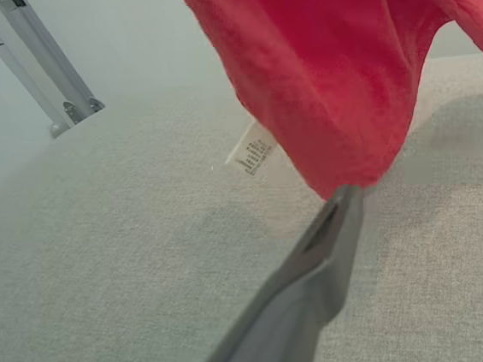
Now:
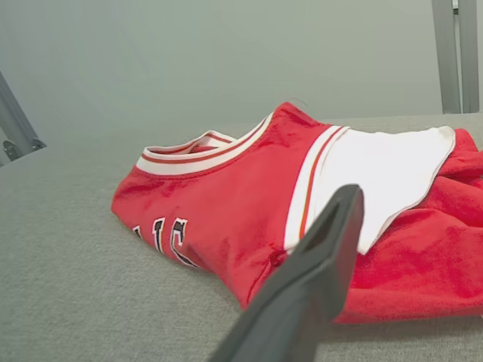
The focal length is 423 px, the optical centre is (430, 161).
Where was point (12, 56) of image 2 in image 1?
[59, 18]
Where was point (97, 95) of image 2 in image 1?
[145, 52]
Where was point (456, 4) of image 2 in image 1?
out of view
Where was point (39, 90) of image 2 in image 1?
[89, 50]
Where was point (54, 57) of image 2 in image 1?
[99, 17]
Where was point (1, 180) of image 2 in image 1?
[76, 139]
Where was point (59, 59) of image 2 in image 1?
[104, 18]
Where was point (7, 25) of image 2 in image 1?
out of view
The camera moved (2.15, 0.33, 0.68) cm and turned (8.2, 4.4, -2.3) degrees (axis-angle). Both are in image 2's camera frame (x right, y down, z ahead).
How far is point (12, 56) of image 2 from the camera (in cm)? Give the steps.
Match in image 1: (59, 18)
Lens distortion: too large to triangulate
Estimated depth ≈ 87.0 cm
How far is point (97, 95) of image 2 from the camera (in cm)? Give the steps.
Match in image 1: (145, 52)
Lens distortion: too large to triangulate
Estimated depth ≈ 90.0 cm
